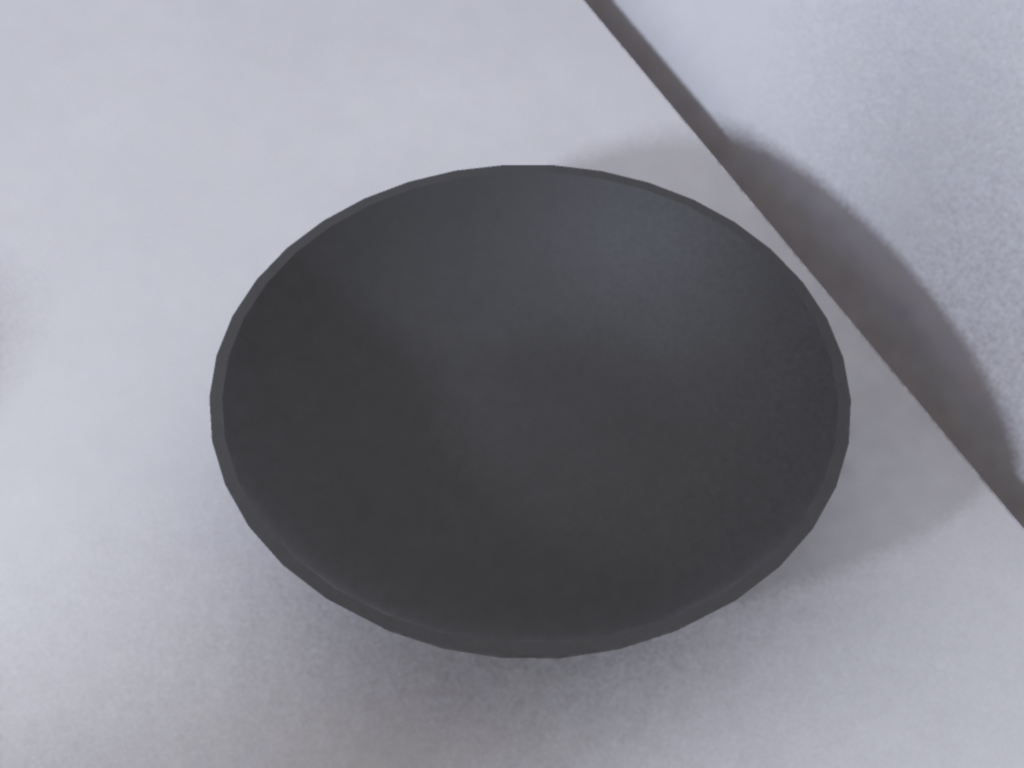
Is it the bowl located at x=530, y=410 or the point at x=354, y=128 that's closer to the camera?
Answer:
The bowl located at x=530, y=410
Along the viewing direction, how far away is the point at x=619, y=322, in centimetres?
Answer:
41.8 cm
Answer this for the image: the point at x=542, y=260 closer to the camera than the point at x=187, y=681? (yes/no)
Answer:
No
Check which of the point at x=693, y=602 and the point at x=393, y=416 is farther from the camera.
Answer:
The point at x=393, y=416
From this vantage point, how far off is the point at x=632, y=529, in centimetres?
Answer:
38.0 cm
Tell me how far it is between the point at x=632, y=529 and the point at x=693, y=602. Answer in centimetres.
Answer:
4.1 cm
